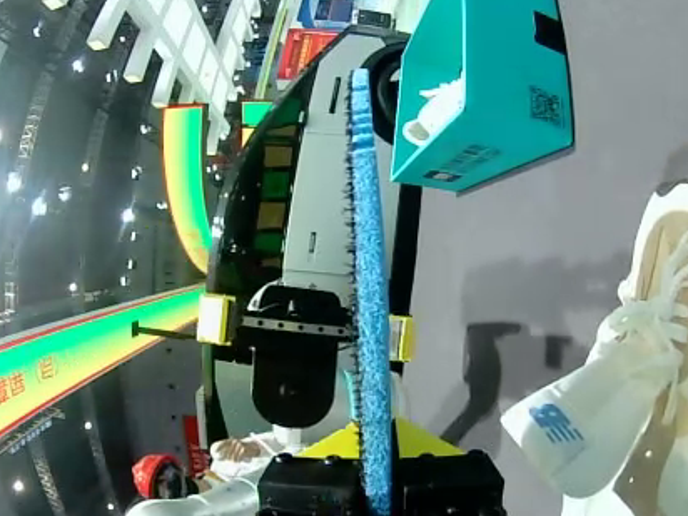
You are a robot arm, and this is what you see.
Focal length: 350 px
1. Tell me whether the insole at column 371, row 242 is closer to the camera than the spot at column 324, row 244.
yes
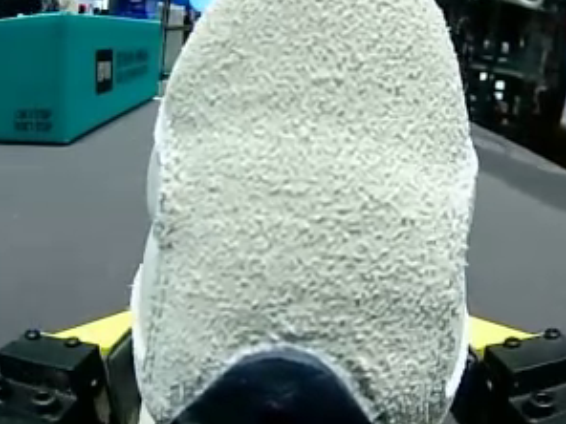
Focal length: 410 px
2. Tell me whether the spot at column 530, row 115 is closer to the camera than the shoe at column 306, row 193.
no
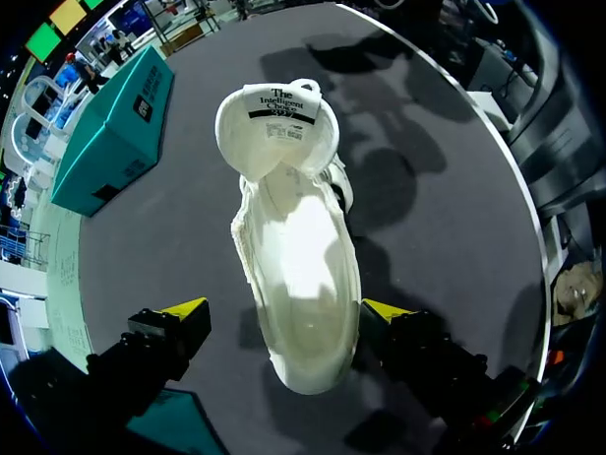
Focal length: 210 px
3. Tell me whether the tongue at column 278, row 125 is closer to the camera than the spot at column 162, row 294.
yes
